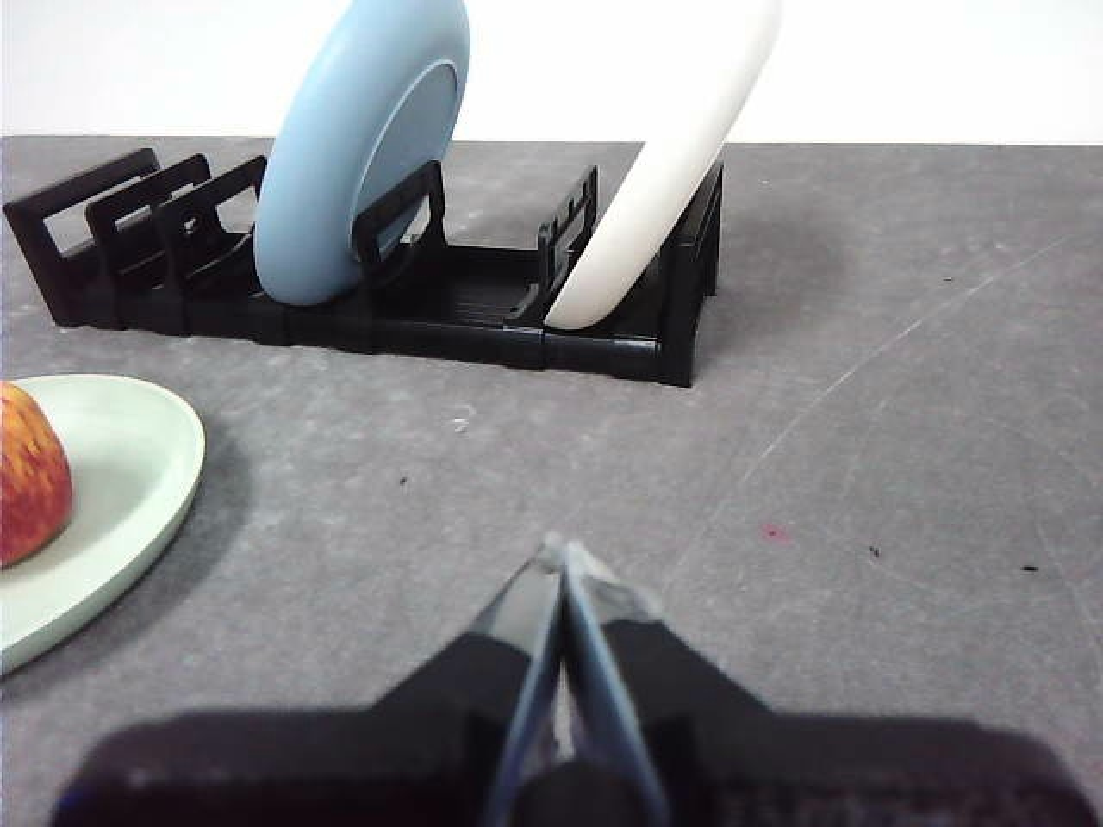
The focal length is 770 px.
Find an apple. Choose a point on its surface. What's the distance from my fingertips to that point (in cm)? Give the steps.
Where the fingertips would meet: pixel (564, 560), depth ~ 13.4 cm
Apple: pixel (26, 500), depth ~ 29.3 cm
Ahead = object depth - fingertip depth = 29.3 - 13.4 = 15.9 cm
Right of the fingertips ~ -20.2 cm
Down from the fingertips ~ 0.8 cm
Distance = sqrt(ahead**2 + right**2 + down**2) = sqrt(15.9**2 + (-20.2)**2 + 0.8**2) = 25.7 cm
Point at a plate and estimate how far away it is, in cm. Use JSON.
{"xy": [121, 467], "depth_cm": 36.6}
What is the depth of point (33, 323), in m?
0.496
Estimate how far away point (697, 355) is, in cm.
42.1
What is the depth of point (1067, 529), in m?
0.297
